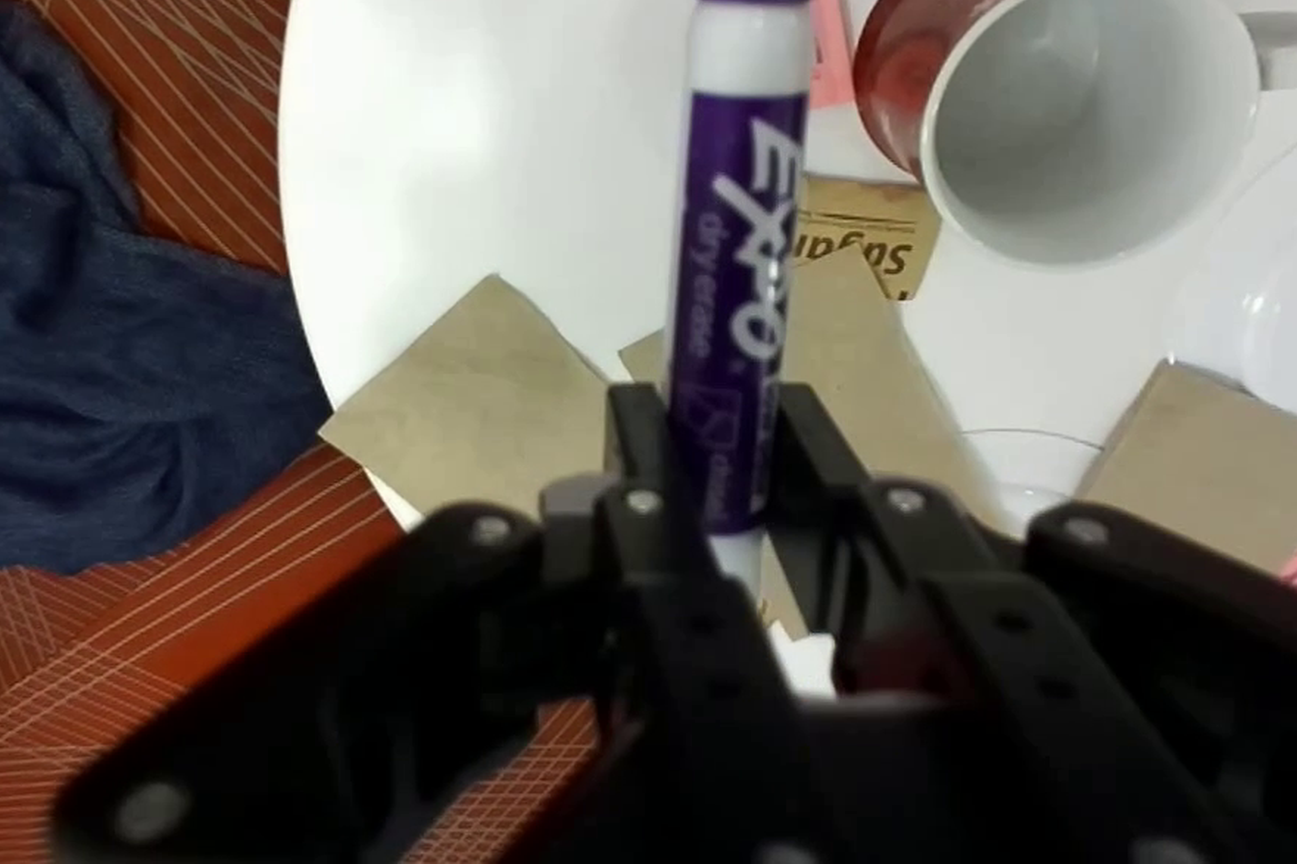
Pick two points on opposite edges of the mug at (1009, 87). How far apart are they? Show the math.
Physical size ≈ 12.4 cm
Opposite edges: (861, 41), (1239, 160)
Size in pixels = √((1239 − 861)² + (160 − 41)²) = 396 px
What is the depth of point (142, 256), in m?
0.698
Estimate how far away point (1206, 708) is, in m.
0.107
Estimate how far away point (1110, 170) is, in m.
0.360
